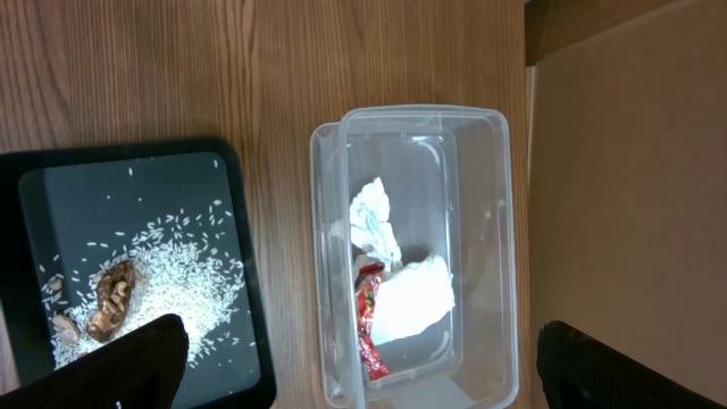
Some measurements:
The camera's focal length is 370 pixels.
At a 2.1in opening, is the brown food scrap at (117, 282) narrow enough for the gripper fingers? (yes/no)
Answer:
yes
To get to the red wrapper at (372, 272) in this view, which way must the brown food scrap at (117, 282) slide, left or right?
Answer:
right
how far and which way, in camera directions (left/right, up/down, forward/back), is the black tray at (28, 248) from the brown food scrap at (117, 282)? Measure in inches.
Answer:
left: 3in; up: 1in; back: 0in
